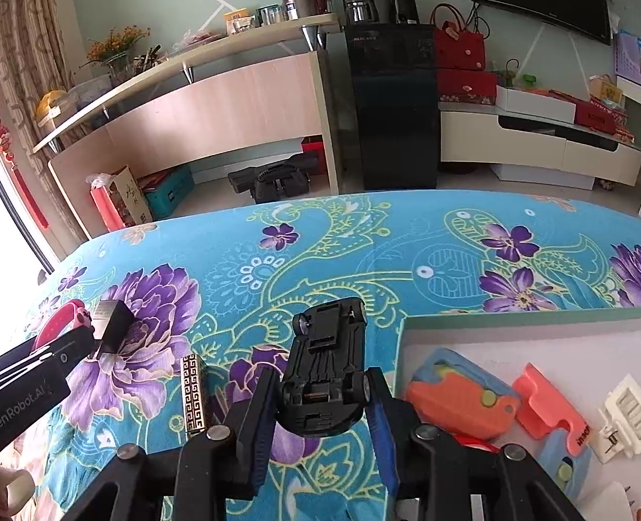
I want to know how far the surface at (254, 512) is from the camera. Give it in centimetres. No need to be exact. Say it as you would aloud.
thirteen centimetres
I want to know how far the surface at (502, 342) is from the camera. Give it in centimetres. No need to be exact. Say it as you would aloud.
nineteen centimetres
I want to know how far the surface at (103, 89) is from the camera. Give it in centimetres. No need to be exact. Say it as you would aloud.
one hundred nine centimetres
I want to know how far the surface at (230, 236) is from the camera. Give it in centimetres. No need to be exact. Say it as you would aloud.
thirty-five centimetres
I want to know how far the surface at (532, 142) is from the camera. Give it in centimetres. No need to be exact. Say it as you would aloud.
one hundred two centimetres
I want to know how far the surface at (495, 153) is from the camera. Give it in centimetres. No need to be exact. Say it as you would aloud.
one hundred ten centimetres
